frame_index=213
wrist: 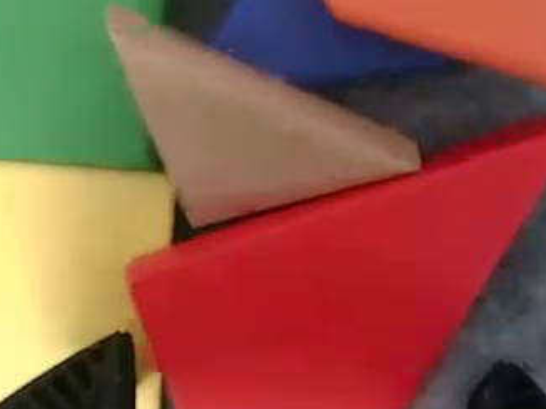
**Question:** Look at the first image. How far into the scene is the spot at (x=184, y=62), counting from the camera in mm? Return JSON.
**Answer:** {"answer_mm": 102}

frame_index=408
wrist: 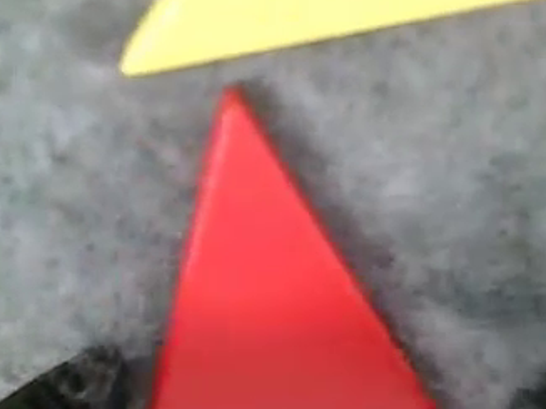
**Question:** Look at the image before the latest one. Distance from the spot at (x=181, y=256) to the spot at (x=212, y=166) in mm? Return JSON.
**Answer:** {"answer_mm": 14}

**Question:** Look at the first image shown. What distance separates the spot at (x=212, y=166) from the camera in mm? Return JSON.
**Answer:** {"answer_mm": 111}

